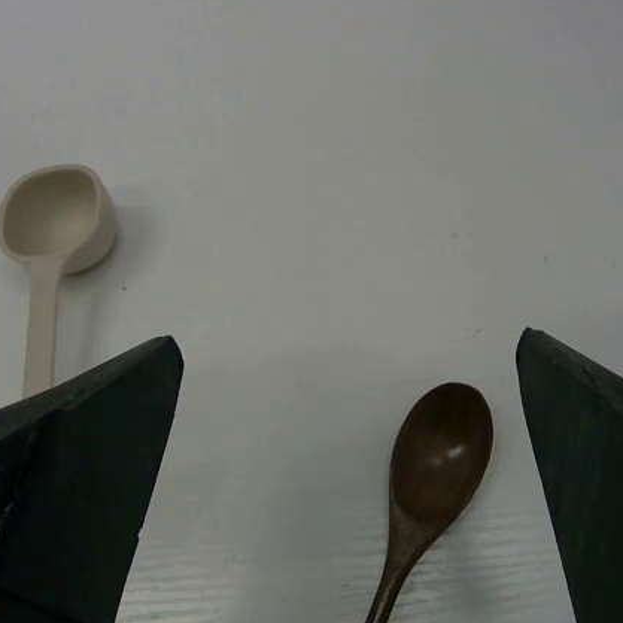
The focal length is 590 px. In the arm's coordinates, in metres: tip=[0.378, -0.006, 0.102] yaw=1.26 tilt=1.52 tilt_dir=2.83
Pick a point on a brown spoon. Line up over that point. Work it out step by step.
Brown spoon: pixel (440, 456)
Where the gripper would land: (358, 458)
Error right in the picture ~ 0.028 m
Error up in the picture ~ -0.003 m
Picture right, in the arm's axes = (cos(yaw), sin(yaw)) = (cos(1.26), sin(1.26)) = (0.306, 0.952)
Picture up, in the arm's axes = (-sin(yaw), cos(yaw)) = (-0.952, 0.306)
Move = error right * picture right + error up * picture up = 0.028 * (0.306, 0.952) + (-0.003) * (-0.952, 0.306) = (0.011, 0.026) m
Goal = tip + move = (0.378, -0.006) + (0.011, 0.026) = (0.389, 0.020) m
Length of the move = sqrt(0.011**2 + 0.026**2) = 0.028 m
Lined up before moving (within 0.02 m)? 0.028 >= 0.02, so no
